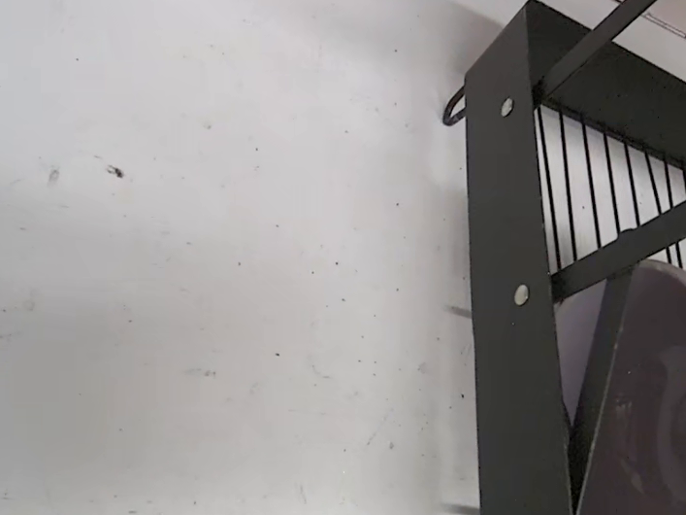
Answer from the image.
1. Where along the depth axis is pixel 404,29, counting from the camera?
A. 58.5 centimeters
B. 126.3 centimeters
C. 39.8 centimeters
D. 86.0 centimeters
C. 39.8 centimeters
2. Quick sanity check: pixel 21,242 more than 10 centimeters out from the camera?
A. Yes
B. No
A. Yes
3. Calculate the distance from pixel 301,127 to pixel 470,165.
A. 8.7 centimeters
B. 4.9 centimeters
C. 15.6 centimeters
A. 8.7 centimeters
